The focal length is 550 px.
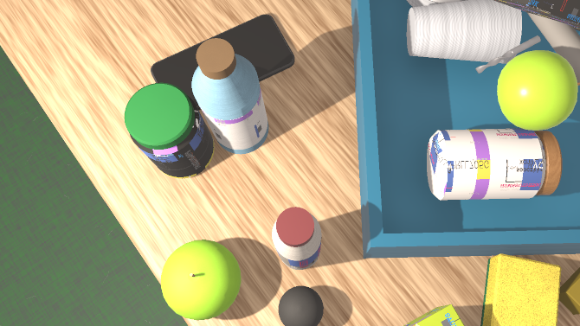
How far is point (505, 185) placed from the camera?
0.498 metres

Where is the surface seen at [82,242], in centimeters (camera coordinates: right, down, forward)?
(-45.1, 17.3, 121.0)

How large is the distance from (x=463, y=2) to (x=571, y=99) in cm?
15.2

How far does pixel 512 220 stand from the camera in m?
0.542

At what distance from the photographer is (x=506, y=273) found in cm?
49.7

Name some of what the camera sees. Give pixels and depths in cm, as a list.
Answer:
- sponge (520, 310): 48.7 cm
- bottle (297, 238): 42.6 cm
- jar (170, 130): 47.7 cm

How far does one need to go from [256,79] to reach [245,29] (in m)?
0.158

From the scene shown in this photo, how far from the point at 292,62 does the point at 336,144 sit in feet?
0.343

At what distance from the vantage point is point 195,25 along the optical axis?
2.057 ft

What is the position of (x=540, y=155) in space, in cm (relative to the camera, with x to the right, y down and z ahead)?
(22.8, -0.7, 49.1)

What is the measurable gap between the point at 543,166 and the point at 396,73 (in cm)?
18.5

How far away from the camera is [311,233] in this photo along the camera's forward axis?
42.6 centimetres

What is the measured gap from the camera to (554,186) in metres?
0.501

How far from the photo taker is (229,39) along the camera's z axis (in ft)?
2.003

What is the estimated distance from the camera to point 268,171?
572 millimetres
